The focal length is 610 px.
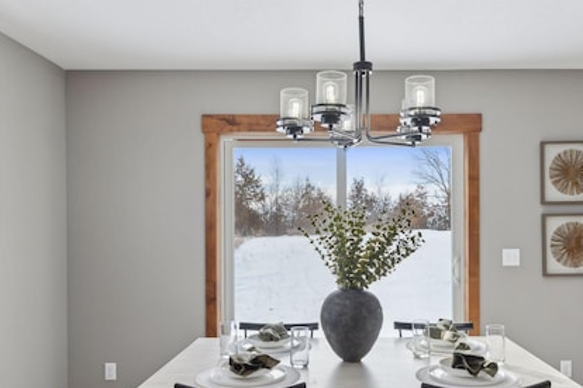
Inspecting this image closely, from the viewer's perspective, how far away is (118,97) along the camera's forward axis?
14.3 ft

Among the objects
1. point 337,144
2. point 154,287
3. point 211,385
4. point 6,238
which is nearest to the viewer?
point 211,385

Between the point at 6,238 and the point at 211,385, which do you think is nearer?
the point at 211,385

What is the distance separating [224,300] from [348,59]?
6.33 feet

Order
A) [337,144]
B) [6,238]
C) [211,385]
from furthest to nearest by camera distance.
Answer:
[6,238] > [337,144] > [211,385]

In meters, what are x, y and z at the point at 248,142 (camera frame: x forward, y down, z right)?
(4.52, -0.37, -0.31)

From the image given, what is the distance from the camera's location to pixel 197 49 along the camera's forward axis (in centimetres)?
386

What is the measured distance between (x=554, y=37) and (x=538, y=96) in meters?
0.74

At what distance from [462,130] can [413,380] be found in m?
2.42

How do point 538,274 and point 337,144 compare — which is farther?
point 538,274

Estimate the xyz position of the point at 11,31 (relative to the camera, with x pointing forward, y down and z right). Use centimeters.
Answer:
(362, -91, -157)

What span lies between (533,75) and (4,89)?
11.1 feet

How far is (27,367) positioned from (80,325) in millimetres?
559

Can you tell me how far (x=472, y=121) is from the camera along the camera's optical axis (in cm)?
418

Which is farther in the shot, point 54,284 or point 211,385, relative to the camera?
point 54,284

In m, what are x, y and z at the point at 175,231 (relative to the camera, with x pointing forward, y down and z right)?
(4.28, 0.26, -0.81)

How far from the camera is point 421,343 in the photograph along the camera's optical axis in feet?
8.48

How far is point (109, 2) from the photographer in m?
3.13

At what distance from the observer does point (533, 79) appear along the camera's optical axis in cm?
419

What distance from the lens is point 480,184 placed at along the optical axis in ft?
13.7

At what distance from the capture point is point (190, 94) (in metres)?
4.32

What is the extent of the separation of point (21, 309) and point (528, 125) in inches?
139

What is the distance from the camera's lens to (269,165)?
179 inches
